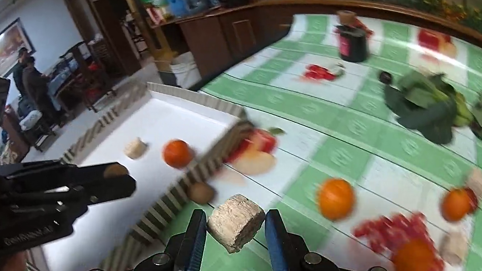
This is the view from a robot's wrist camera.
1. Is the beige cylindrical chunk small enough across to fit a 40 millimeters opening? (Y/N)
Y
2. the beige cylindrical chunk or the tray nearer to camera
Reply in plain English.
The beige cylindrical chunk.
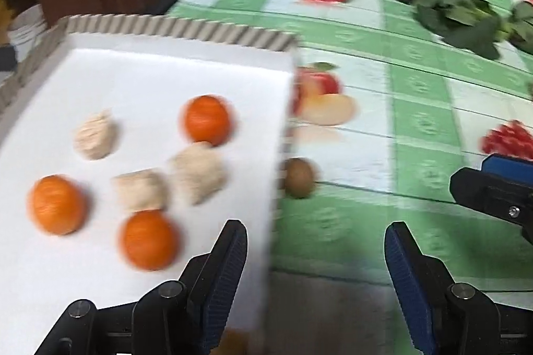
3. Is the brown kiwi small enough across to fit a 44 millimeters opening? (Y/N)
Y
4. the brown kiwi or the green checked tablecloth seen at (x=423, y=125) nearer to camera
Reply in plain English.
The brown kiwi.
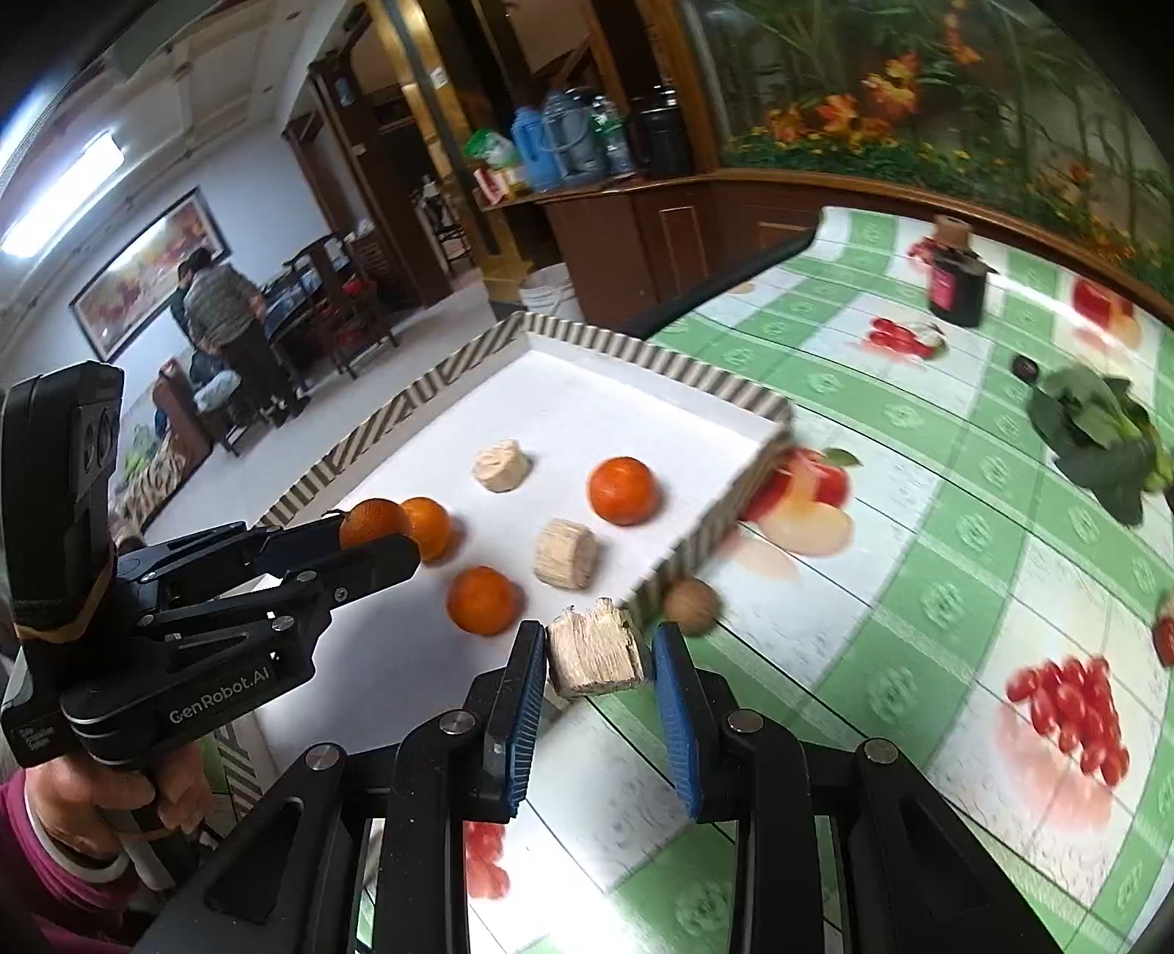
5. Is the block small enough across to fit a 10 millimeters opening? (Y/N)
N
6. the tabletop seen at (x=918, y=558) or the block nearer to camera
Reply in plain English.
The block.
